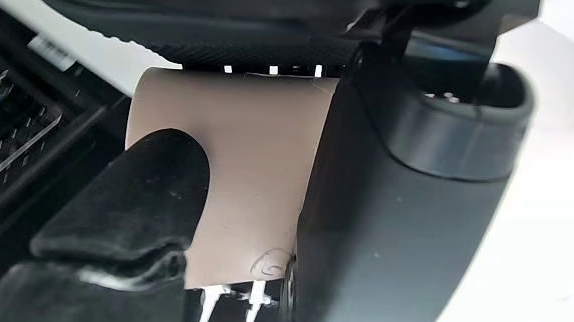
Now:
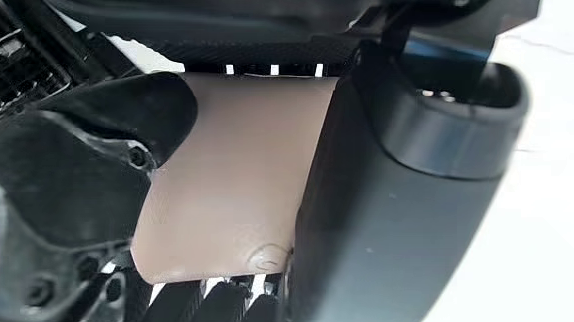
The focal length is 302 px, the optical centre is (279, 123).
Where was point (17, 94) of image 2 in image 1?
[14, 132]
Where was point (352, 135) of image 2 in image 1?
on the gripper
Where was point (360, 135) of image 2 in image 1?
on the gripper
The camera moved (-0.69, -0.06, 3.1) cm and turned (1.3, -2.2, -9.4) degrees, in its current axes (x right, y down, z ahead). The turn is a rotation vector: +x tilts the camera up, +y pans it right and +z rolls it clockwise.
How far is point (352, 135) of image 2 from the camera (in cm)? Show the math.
Same point in image 1: it moves with the camera, so can't triangulate
Estimated depth ≈ 6.4 cm
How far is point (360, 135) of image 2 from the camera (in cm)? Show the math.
Same point in image 1: it moves with the camera, so can't triangulate
Estimated depth ≈ 6.1 cm
